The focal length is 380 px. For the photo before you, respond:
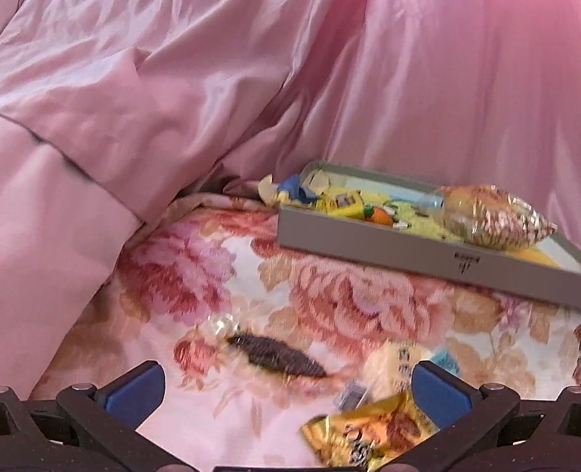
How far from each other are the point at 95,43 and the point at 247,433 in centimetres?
54.4

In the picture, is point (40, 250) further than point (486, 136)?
No

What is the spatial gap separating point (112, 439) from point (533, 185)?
2.121ft

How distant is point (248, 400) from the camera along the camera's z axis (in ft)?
0.822

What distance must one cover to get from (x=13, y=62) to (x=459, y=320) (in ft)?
2.002

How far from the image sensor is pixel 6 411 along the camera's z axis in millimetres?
67

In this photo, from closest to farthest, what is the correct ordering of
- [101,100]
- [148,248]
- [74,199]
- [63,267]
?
[63,267] → [74,199] → [101,100] → [148,248]

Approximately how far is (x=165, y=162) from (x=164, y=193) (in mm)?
26

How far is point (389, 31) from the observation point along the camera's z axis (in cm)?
45.3

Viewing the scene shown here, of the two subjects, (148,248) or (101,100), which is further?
(148,248)

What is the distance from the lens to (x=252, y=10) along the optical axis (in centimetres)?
50.0

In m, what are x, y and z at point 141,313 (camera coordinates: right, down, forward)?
(-0.127, 0.064, 0.305)

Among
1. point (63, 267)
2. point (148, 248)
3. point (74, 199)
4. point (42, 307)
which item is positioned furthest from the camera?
point (148, 248)

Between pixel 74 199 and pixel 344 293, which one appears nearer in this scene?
pixel 74 199

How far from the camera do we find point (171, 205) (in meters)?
0.374

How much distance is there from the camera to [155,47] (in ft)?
1.582

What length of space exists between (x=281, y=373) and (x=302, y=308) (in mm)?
63

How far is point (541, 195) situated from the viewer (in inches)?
21.26

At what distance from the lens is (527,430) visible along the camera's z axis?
0.072 meters

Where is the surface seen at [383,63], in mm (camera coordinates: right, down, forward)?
(125, -236, 472)

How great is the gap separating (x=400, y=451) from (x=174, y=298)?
0.220 metres

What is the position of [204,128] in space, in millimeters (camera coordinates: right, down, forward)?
(-84, -108, 363)

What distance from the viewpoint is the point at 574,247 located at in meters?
0.377
